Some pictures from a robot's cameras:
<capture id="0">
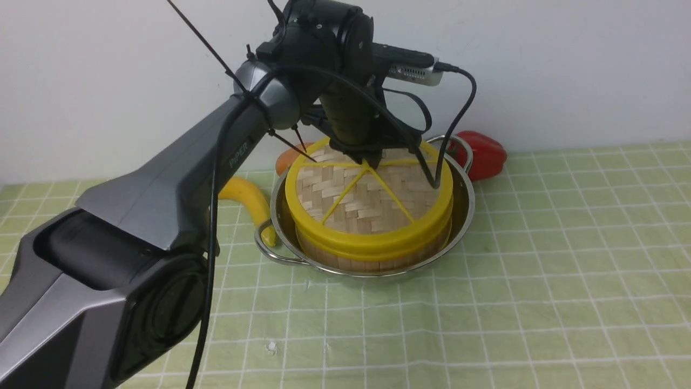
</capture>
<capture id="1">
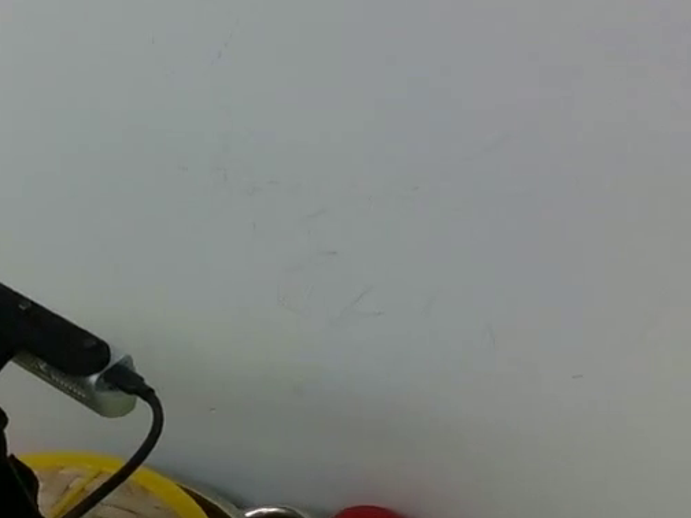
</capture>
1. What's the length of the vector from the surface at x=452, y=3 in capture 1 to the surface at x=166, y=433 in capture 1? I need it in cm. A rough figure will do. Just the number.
33
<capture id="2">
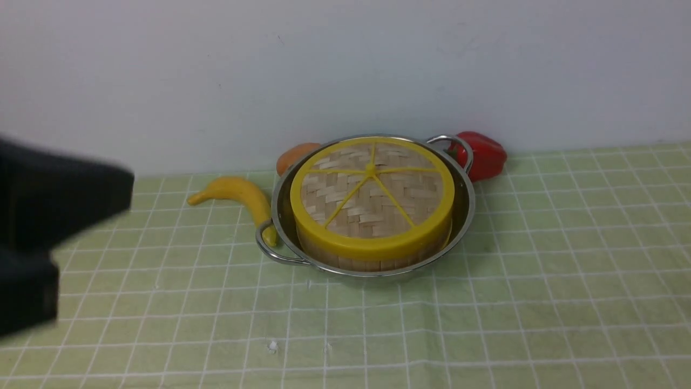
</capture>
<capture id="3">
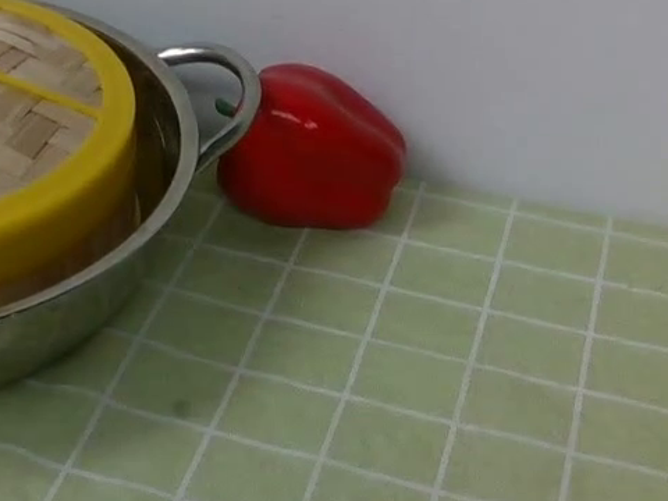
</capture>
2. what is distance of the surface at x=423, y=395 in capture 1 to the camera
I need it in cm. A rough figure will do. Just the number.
71
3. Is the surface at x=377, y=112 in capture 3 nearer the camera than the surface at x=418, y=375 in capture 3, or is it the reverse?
surface at x=418, y=375 in capture 3
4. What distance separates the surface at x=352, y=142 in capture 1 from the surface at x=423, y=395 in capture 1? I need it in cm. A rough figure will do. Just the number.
16
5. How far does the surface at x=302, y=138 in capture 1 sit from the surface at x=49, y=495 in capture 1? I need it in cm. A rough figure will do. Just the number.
27
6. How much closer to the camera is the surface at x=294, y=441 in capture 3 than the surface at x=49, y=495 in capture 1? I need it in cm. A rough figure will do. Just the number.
21
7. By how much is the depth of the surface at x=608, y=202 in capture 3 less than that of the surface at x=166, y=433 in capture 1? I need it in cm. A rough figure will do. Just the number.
12
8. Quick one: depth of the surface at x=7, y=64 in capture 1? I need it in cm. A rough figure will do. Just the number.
66
